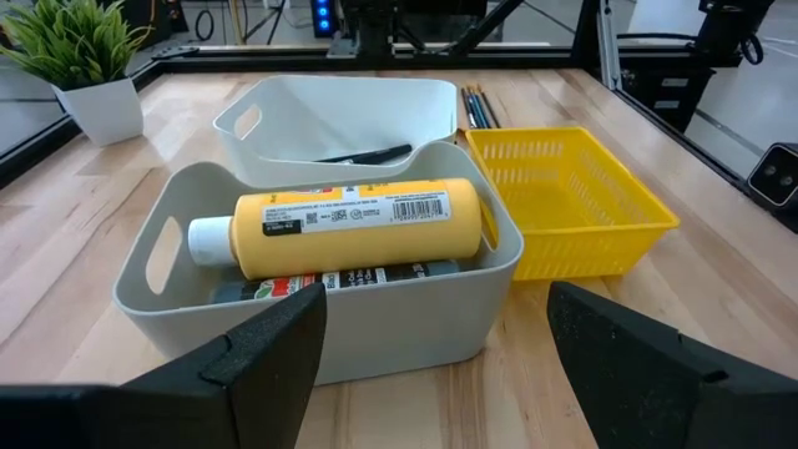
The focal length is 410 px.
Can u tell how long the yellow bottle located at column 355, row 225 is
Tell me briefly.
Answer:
around 17 cm
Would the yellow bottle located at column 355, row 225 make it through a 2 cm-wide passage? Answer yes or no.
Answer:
no
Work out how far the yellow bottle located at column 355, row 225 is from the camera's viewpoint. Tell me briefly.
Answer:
It's about 22 cm away.
